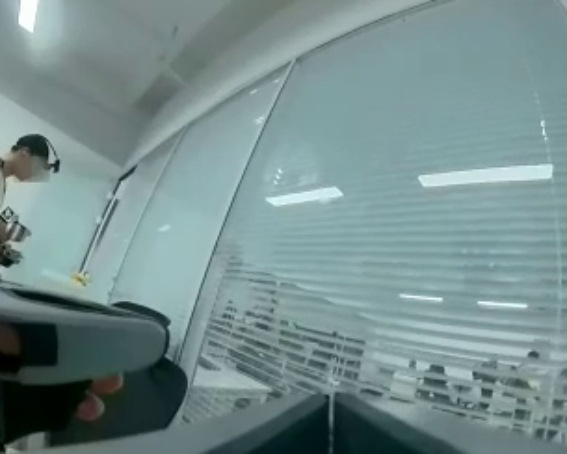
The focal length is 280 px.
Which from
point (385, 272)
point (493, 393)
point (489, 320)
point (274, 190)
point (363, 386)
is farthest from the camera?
point (274, 190)

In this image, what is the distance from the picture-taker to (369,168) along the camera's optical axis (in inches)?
24.70

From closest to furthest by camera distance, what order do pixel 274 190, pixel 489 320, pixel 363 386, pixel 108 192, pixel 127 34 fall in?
pixel 489 320 < pixel 363 386 < pixel 274 190 < pixel 127 34 < pixel 108 192

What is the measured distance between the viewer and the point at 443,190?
47.1 cm

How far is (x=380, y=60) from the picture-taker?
801mm

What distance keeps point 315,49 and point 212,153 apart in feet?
2.170

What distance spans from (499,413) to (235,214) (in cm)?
86.0

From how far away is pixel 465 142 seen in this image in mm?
479

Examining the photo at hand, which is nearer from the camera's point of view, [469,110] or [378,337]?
[378,337]

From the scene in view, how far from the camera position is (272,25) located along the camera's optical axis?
1.863m

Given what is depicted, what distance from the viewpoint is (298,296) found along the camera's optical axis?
1.990 ft

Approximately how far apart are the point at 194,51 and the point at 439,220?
301.6cm

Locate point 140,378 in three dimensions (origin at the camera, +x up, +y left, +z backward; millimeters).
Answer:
(-435, 440, -738)

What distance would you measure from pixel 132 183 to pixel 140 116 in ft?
5.489

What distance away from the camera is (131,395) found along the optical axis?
27.95 inches

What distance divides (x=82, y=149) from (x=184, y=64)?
5.322 ft

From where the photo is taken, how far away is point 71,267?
9.681 ft

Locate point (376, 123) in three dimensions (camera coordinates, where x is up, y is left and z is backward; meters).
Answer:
(0.269, -0.231, -0.677)

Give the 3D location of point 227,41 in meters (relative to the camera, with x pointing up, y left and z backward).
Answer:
(1.722, 0.560, -2.430)

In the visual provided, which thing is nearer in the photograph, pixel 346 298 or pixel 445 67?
pixel 346 298

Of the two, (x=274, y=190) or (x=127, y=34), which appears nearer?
(x=274, y=190)

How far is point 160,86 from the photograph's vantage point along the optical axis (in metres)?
3.133

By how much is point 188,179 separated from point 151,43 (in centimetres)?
216.3
